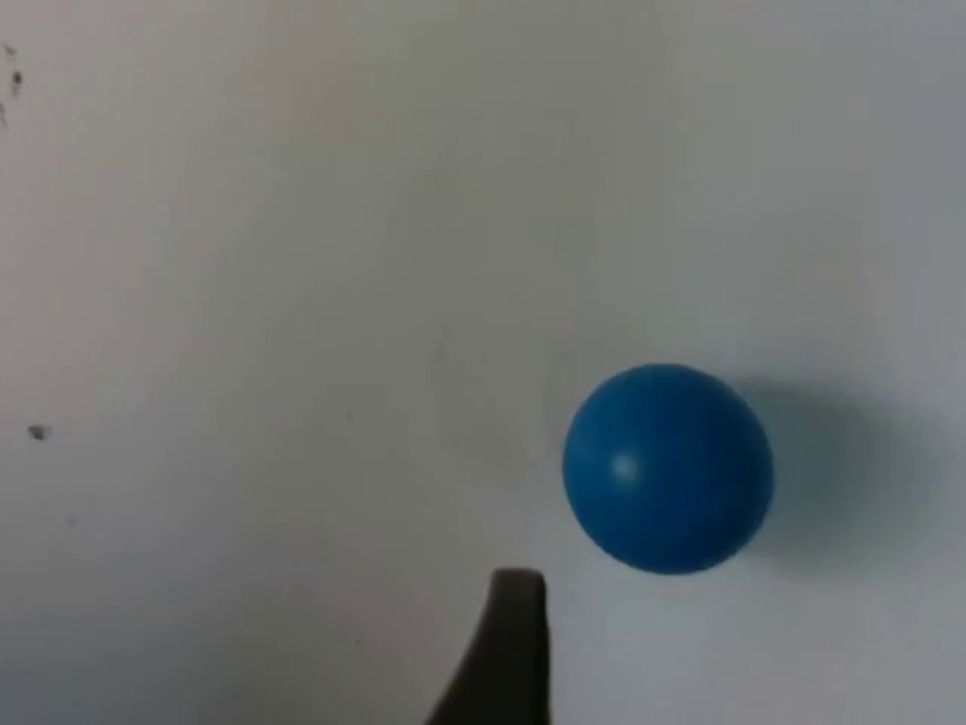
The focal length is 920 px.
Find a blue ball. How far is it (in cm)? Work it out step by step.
Pixel: (669, 484)
Opposite edges: (563, 468), (772, 468)
Apparent size = 772 − 563 = 209 px
Physical size ≈ 4.1 cm
Depth = focal length × physical size / apparent size = 920 × 4.1 / 209 = 18.0 cm
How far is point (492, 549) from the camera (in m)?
0.220
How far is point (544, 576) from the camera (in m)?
0.220
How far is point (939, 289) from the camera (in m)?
0.215
